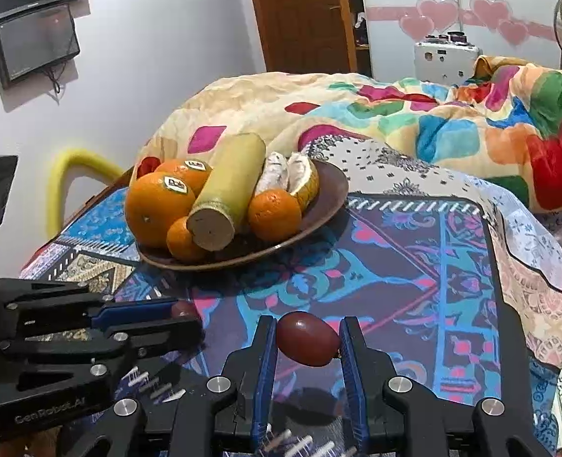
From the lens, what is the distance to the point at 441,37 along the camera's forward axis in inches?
51.50

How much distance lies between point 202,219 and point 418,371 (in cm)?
15.2

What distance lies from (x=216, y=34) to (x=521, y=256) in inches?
97.77

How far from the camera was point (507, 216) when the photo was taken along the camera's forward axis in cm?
37.0

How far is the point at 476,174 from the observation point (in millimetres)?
409

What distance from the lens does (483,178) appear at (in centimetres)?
40.3

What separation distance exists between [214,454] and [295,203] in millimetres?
170

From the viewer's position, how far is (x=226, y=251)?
8.60 inches

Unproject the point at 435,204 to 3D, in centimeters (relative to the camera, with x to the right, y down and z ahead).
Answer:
(13.0, -2.2, 23.7)

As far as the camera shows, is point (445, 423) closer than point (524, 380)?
Yes

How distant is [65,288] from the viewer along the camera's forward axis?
0.15 meters

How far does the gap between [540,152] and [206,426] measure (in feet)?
1.89

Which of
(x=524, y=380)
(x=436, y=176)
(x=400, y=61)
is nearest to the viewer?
(x=524, y=380)

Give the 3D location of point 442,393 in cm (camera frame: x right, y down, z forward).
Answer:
(7.3, 7.5, 11.3)

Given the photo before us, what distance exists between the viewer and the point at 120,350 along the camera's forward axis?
117 mm

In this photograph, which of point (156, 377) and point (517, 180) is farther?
point (517, 180)

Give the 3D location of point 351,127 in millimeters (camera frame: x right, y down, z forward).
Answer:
(121, -180, 515)

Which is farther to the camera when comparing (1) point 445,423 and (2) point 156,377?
(2) point 156,377

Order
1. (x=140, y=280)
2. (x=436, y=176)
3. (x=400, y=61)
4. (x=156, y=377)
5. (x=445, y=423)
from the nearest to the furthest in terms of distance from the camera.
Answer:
(x=445, y=423) → (x=156, y=377) → (x=140, y=280) → (x=436, y=176) → (x=400, y=61)

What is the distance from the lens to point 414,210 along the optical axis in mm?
239

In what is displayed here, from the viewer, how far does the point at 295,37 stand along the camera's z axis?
236.1 centimetres

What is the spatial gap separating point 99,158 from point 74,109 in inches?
11.16

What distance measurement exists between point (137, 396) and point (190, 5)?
2389 millimetres
